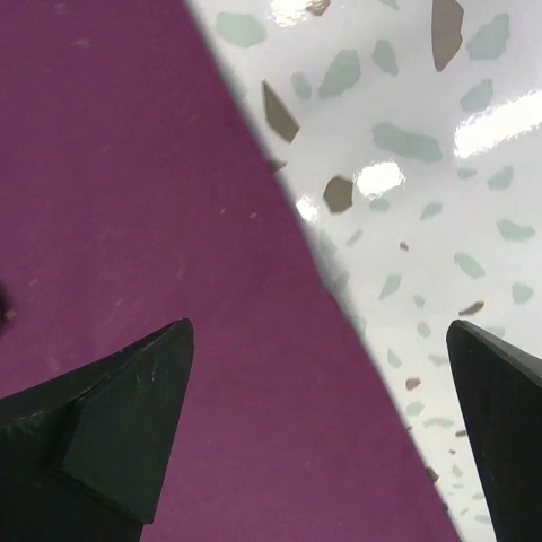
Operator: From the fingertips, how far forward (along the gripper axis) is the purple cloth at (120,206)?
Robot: 8.9 centimeters
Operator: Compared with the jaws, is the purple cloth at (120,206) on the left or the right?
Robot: left
